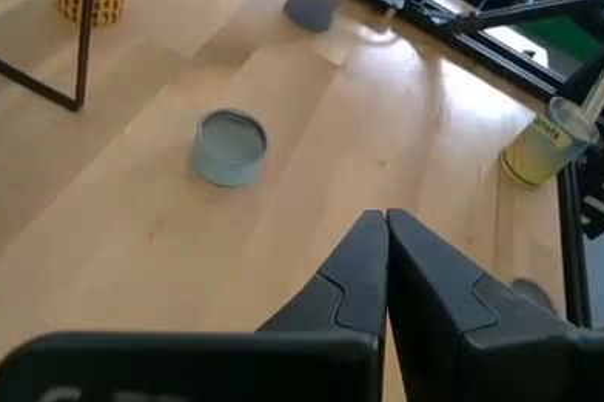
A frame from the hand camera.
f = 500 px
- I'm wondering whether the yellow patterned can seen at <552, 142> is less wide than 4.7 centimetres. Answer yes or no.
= no
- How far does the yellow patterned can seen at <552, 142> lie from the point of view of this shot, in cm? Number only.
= 57.8
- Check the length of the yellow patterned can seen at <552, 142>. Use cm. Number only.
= 11.1
